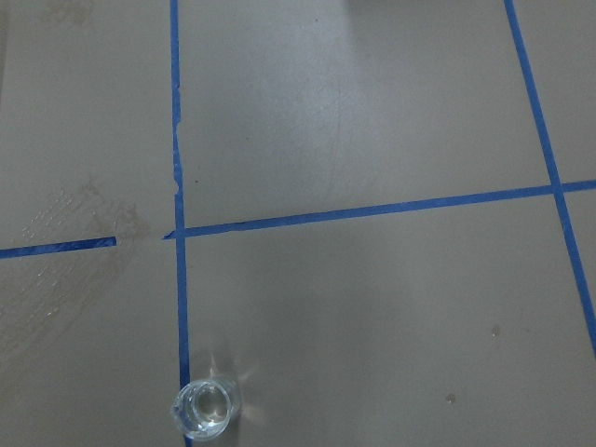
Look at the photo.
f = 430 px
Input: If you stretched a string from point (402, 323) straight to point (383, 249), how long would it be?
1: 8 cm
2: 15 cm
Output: 1
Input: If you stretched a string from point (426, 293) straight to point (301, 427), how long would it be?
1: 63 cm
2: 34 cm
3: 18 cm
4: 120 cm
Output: 3
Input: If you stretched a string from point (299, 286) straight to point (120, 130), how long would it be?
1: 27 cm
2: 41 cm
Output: 1
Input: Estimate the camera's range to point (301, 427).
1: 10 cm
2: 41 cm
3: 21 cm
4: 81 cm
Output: 2
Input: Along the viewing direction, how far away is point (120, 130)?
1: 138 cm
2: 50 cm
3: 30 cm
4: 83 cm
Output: 2
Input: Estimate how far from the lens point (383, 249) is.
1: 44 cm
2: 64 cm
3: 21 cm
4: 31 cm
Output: 1
